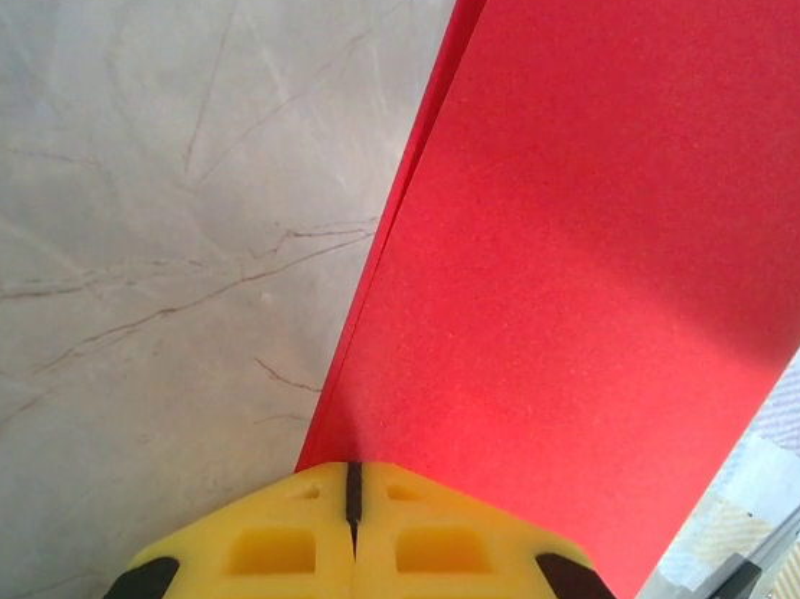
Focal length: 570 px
The red sheet at pixel column 583, row 305 is on the left or the right of the end effector?

right

In the approach direction, what's the distance between the fingertips and the red sheet at pixel column 583, row 305? Give it in inches. Digits only.

0.6

Measure how far the red sheet at pixel column 583, row 305 sits above or below the gripper's centerline in the wrist view. Give it in inches. Digits only. Positive means down.

-1.0

